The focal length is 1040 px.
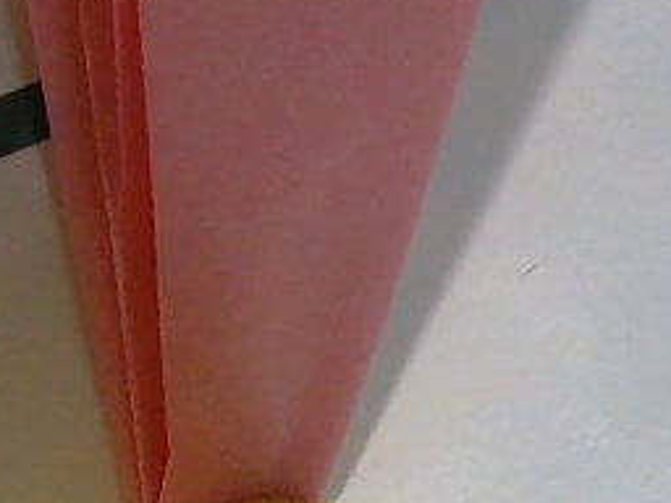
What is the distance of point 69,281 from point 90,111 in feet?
0.043

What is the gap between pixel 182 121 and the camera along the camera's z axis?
0.072 m

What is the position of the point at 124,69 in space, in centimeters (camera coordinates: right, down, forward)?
(-1.4, -1.2, 6.8)

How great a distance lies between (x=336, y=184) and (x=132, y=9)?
0.079ft

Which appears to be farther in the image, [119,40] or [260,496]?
[260,496]

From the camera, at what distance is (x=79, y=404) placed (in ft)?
0.257

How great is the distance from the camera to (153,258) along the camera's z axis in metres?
0.076

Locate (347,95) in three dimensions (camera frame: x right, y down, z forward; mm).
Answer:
(1, -12, 81)

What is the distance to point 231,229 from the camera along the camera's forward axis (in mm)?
78

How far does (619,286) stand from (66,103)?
0.071 m

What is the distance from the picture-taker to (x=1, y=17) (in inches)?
2.49

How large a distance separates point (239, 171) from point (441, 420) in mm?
41

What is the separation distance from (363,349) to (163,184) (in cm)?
2.8

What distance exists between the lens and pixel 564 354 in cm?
11.5

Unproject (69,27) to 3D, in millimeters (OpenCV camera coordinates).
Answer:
(-17, -15, 65)

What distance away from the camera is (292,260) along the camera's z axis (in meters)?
0.084

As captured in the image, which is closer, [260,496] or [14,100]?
[14,100]

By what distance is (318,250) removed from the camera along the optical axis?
0.085 meters

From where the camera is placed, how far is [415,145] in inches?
3.47

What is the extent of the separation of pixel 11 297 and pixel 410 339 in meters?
0.040
